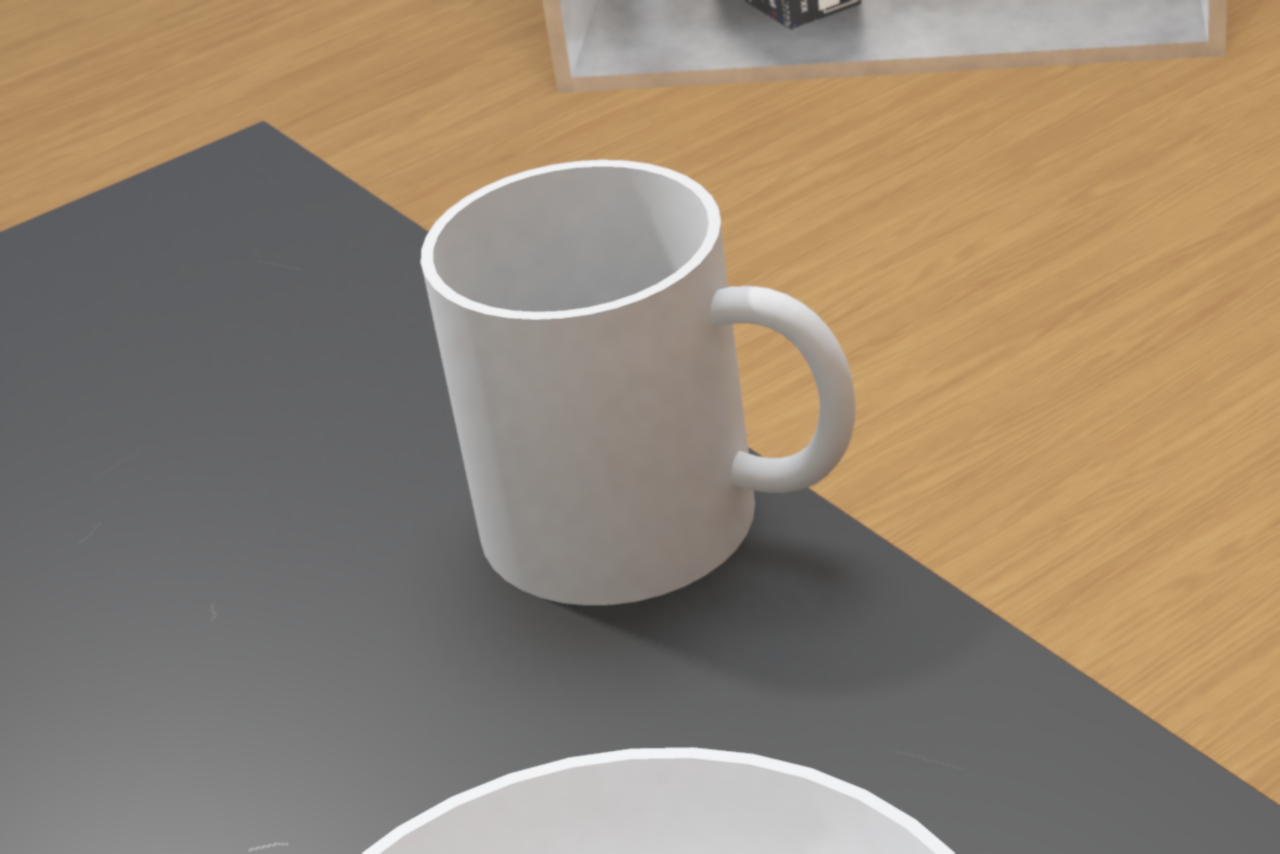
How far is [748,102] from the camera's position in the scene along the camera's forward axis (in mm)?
2349

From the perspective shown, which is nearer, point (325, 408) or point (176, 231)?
point (325, 408)

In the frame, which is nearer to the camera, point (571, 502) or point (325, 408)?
point (571, 502)

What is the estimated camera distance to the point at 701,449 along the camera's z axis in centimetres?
63.1

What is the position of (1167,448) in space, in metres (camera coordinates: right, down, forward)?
(0.414, 0.017, 1.792)

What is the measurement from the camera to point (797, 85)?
236.6 cm

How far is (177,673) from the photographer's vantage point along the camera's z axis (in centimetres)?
64.7

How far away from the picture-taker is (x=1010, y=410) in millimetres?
1859

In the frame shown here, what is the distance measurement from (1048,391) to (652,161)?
565 mm

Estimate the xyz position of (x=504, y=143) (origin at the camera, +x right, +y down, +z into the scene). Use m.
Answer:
(-0.139, -0.291, 2.344)

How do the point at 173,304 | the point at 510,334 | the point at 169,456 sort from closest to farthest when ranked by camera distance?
the point at 510,334 → the point at 169,456 → the point at 173,304

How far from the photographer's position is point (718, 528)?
650mm

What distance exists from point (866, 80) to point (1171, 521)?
78.5 centimetres

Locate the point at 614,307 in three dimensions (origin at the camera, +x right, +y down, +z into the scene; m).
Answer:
(-0.007, -0.031, 0.592)

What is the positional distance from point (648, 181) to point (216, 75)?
1996 mm

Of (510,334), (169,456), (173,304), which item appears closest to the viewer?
(510,334)

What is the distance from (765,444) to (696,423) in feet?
4.071

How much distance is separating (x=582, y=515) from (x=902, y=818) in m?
0.164

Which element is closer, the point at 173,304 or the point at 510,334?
the point at 510,334

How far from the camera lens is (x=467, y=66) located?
2.500 metres

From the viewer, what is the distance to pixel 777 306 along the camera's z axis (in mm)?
609

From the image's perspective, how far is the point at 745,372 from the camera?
195.2 centimetres

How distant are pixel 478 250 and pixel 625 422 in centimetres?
7.8
